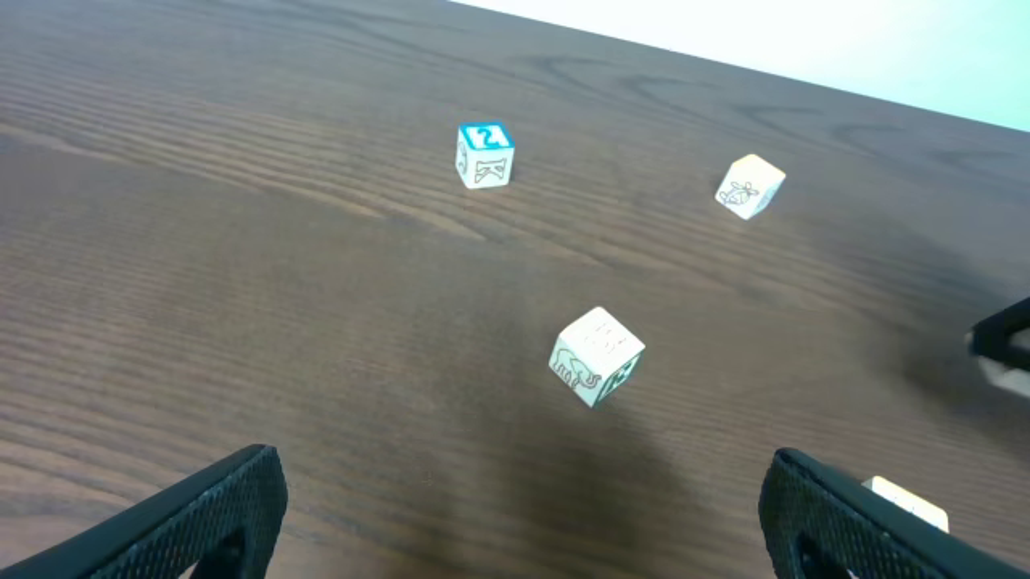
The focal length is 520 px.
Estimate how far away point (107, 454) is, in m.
0.20
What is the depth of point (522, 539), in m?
0.21
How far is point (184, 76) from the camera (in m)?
0.38
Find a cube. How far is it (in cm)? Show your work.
Position in the image: (596, 356)
Endpoints: (567, 383), (623, 327)
Size in pixels = sqrt((623 - 567)^2 + (383 - 327)^2) = 79 px
Actual size: about 3.7 cm
Distance = focal length * actual size / size in pixels = 520 * 3.7 / 79 = 24.4 cm
